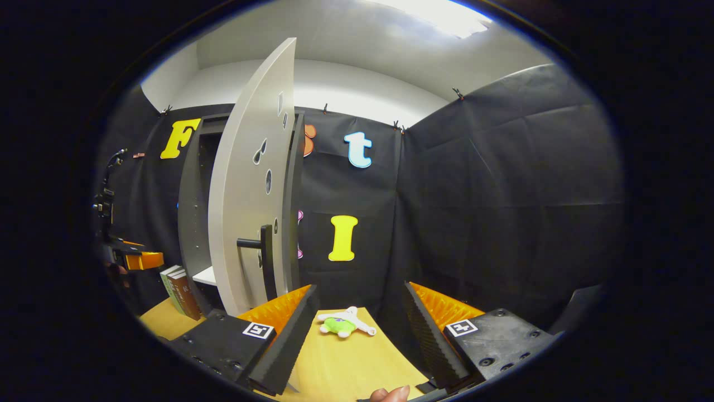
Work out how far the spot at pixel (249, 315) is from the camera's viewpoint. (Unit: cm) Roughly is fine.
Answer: Approx. 8 cm
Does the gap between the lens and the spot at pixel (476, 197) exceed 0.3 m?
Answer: Yes
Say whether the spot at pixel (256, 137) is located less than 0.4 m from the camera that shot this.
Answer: Yes
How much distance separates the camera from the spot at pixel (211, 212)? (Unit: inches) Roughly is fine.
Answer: Approx. 5 in
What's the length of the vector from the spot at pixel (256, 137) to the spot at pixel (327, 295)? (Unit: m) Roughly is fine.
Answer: Approx. 1.10 m
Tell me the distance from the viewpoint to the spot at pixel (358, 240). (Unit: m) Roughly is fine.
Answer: Approx. 1.09 m
